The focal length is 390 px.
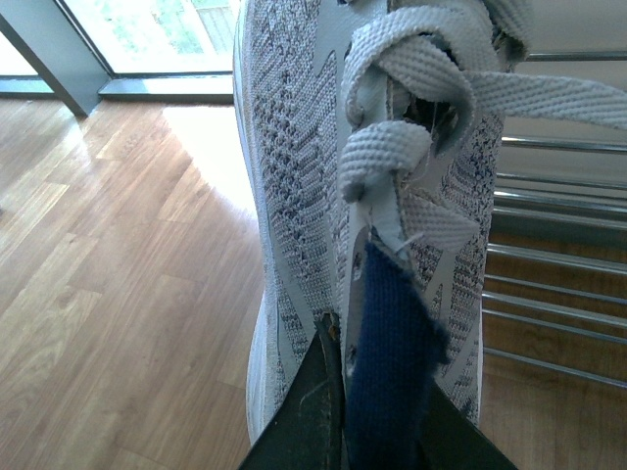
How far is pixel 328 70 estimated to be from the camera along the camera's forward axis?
0.091 m

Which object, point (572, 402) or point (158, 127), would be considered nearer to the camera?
point (572, 402)

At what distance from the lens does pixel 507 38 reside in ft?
0.292

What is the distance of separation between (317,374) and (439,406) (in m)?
0.022

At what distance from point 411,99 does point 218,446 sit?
0.673 meters

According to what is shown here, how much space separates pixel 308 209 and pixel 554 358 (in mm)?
651

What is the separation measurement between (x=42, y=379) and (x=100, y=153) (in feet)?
2.412

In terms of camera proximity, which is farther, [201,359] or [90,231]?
[90,231]

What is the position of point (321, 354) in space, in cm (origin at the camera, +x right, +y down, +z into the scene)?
(0.2, 2.3, 7.7)

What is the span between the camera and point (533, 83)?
71 mm

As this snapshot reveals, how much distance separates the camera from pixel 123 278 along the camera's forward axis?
88.1 centimetres

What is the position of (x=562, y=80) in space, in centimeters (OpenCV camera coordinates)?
(4.6, -3.0, 7.2)

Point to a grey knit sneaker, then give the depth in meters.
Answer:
(293, 197), 0.105 meters

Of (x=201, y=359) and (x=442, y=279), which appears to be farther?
(x=201, y=359)

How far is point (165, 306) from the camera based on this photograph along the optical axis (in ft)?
2.653

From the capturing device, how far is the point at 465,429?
6.1cm

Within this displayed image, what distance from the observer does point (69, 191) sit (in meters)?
1.137

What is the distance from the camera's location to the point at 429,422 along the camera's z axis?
0.204ft
